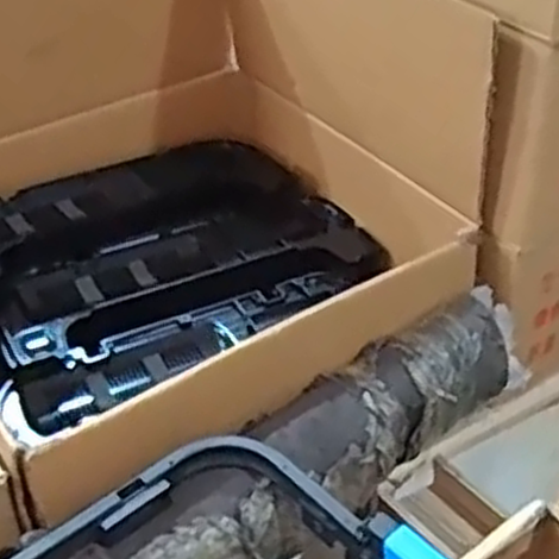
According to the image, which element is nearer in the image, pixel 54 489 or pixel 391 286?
pixel 54 489

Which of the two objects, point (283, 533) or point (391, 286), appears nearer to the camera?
point (283, 533)

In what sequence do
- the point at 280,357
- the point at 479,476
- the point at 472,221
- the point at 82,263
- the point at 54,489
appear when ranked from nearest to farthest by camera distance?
the point at 54,489
the point at 280,357
the point at 472,221
the point at 82,263
the point at 479,476

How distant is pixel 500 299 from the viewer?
3.609 feet

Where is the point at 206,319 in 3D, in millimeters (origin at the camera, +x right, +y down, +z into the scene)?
(-91, 49, 1156)

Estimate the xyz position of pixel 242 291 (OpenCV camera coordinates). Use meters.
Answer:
(-0.048, 0.015, 1.180)

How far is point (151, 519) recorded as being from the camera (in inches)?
33.59

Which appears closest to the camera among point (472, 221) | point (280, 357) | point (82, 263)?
point (280, 357)

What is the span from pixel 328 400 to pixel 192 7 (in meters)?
0.636

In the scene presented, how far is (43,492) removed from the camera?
84.7 cm

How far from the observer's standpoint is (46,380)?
106.9 centimetres

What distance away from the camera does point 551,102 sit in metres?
0.948

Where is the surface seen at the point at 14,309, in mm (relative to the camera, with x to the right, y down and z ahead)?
(-321, 36, 1129)

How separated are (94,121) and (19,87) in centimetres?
12.4

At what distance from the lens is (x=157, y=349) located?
3.697ft

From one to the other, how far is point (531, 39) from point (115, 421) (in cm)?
55.3

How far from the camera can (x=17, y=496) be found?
83.9cm

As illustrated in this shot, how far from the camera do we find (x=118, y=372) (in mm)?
1099

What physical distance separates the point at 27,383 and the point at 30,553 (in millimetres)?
295

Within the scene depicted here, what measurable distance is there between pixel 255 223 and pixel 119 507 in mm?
529

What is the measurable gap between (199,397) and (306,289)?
0.315 m

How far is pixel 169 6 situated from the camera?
1.279 meters

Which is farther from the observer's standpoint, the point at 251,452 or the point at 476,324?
the point at 476,324
